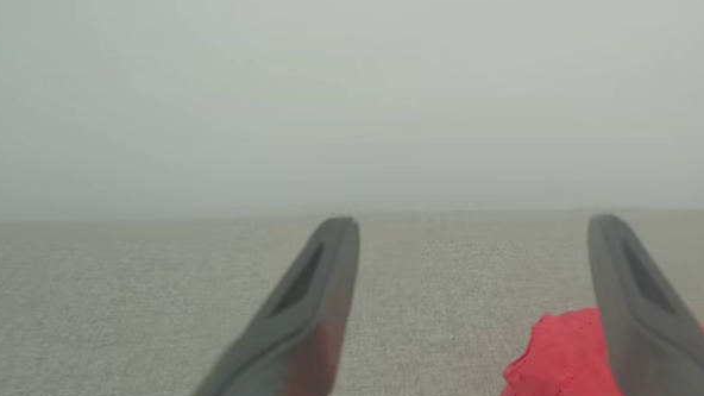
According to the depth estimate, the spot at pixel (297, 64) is 548 millimetres from the camera.
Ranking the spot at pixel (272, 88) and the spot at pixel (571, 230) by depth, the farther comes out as the spot at pixel (272, 88).
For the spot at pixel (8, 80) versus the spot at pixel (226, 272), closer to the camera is the spot at pixel (226, 272).
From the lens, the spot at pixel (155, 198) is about 610 millimetres away.
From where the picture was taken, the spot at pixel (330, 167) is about 595 millimetres away.
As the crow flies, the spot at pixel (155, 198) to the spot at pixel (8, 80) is 151 millimetres.
